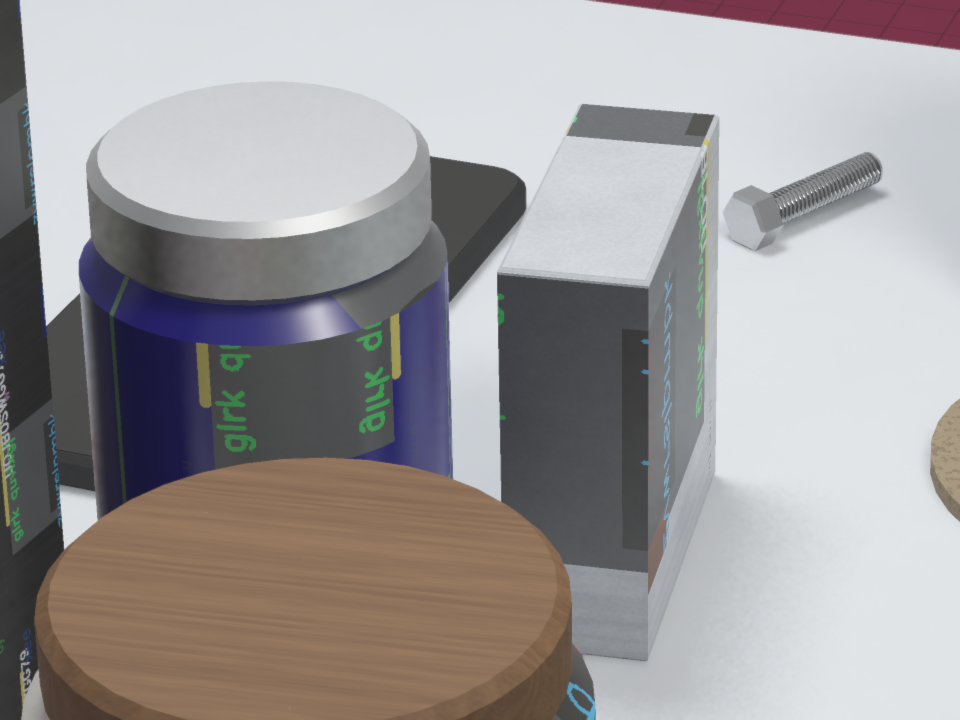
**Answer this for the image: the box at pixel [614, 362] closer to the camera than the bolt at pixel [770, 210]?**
yes

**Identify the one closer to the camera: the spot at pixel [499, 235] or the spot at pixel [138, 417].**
the spot at pixel [138, 417]

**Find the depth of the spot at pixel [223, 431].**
roughly 25.4 inches

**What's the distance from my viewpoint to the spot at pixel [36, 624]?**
roughly 21.9 inches

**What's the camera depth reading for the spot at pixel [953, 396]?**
roughly 33.6 inches

